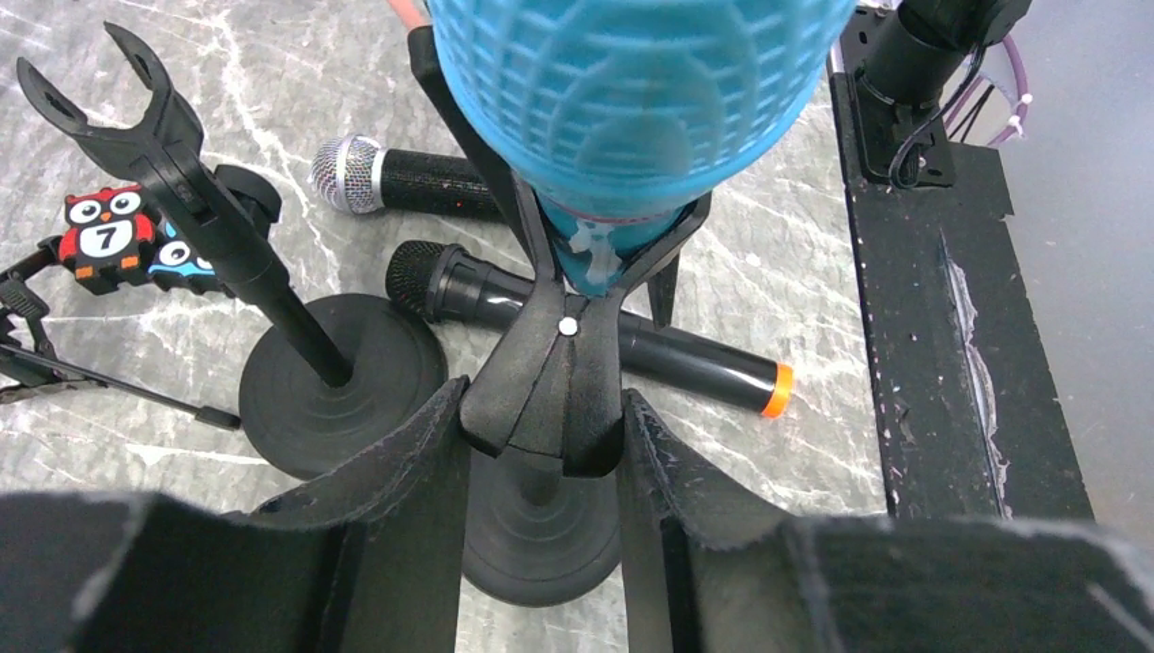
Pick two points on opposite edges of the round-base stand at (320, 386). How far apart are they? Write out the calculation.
Physical span ≈ 11.1 cm
Endpoints: (248, 436), (419, 320)
Span in pixels = √((419 - 248)² + (436 - 320)²) = 207 px
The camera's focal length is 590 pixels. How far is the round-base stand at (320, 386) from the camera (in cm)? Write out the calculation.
Distance from the camera = focal length · physical span / span in pixels = 590 · 11.1 / 207 = 31.6 cm
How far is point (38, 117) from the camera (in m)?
0.42
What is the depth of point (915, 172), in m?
0.43
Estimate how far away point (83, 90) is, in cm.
43.5
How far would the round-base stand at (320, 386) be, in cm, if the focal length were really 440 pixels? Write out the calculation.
Distance from the camera = focal length · physical span / span in pixels = 440 · 11.1 / 207 = 23.6 cm
